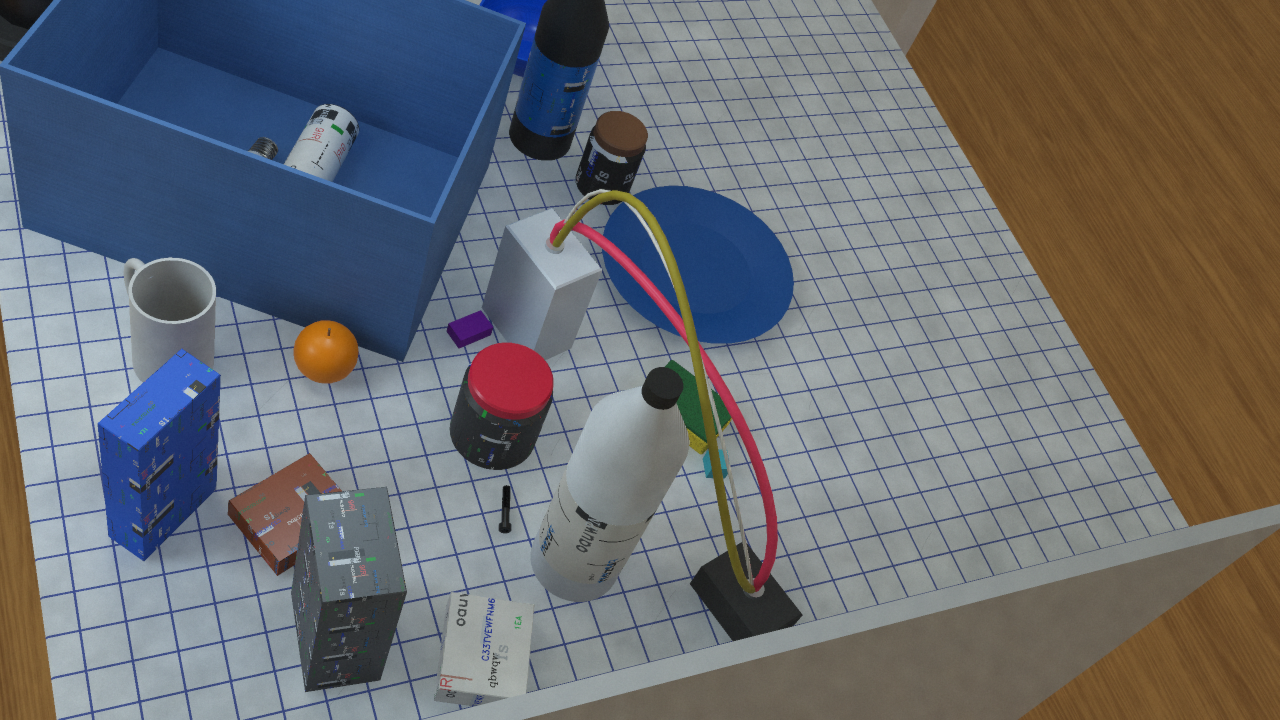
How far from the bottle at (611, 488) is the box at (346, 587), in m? 0.23 metres.
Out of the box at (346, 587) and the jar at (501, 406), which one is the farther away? The jar.
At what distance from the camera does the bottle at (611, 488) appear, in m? 1.11 metres.
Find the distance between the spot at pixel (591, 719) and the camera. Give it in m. 1.14 metres.
